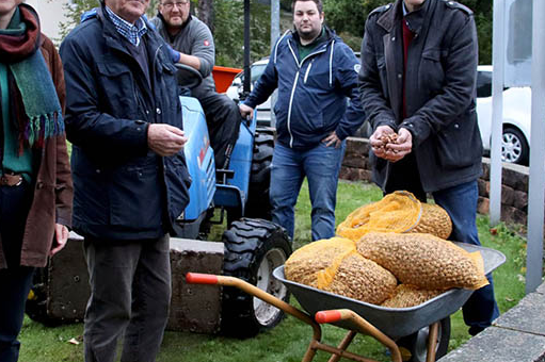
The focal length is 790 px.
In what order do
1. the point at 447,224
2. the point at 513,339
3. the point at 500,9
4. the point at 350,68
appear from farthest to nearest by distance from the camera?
the point at 500,9 → the point at 350,68 → the point at 447,224 → the point at 513,339

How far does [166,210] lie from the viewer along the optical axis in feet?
11.2

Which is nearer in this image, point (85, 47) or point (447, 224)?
point (85, 47)

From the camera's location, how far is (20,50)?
2722 mm

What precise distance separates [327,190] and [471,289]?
238 centimetres

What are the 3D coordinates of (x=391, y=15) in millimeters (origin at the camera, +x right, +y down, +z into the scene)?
(636, -886, 4268)

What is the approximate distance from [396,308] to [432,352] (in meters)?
0.52

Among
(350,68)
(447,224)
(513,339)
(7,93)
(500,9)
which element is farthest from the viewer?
(500,9)

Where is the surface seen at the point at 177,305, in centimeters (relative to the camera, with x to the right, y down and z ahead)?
(-54, 71, 447)

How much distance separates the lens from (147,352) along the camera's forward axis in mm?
3605

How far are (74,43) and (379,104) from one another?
1.85 metres

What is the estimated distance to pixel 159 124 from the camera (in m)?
3.35

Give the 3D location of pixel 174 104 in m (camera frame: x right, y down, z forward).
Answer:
(-0.44, -0.35, 3.56)

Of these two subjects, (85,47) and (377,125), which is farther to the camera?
(377,125)

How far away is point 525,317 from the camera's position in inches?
137

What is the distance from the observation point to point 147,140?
3.21 metres

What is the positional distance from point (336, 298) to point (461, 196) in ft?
4.33

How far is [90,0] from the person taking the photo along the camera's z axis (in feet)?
137

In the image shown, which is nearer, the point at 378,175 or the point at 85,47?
the point at 85,47

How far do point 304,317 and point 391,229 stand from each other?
0.63 meters

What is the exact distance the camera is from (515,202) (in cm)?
812

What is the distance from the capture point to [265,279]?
4.78 meters

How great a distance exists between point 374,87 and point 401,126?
1.91ft
